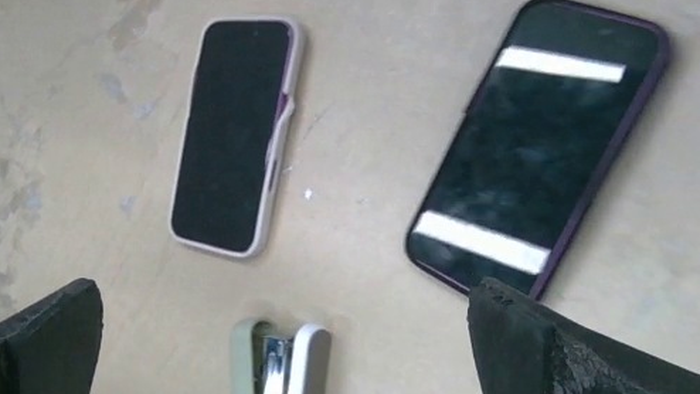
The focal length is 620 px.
What is the forward (approach-axis) distance from the jaw tips to the stapler at pixel column 278, row 360, in cm?
Answer:
8 cm.
What is the forward (approach-axis) distance from the jaw tips to the phone at pixel column 578, row 65, in cm?
Answer:
16 cm.
Left or right: which way must the jaws travel to line up with the phone at pixel column 578, row 65?
Answer:
Right.
